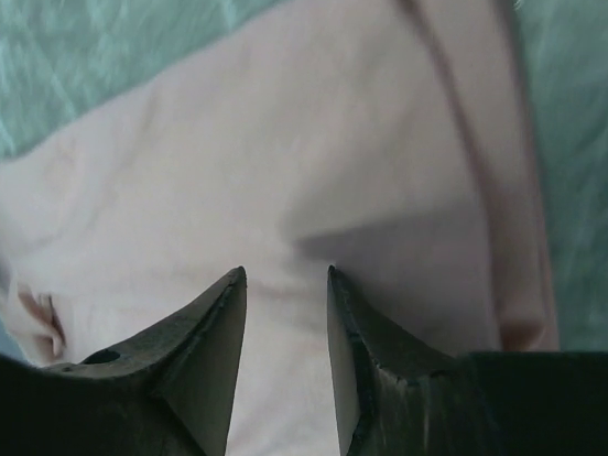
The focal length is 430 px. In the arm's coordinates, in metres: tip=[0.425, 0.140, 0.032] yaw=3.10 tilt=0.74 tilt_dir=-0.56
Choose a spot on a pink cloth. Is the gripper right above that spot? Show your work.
Pink cloth: pixel (349, 133)
Going straight down, the gripper lands at: (310, 261)
Offset right in the picture: about 0.014 m
Offset up in the picture: about 0.051 m
Picture right, in the arm's axes = (cos(yaw), sin(yaw)) = (cos(3.10), sin(3.10)) = (-0.999, 0.042)
Picture up, in the arm's axes = (-sin(yaw), cos(yaw)) = (-0.042, -0.999)
Move = offset right * picture right + offset up * picture up = 0.014 * (-0.999, 0.042) + 0.051 * (-0.042, -0.999) = (-0.016, -0.050) m
Target = tip + move = (0.425, 0.140) + (-0.016, -0.050) = (0.409, 0.090) m
Distance to move = sqrt((-0.016)^2 + (-0.050)^2) = 0.052 m
Lined up (within 0.02 m)? 0.052 >= 0.02, so no
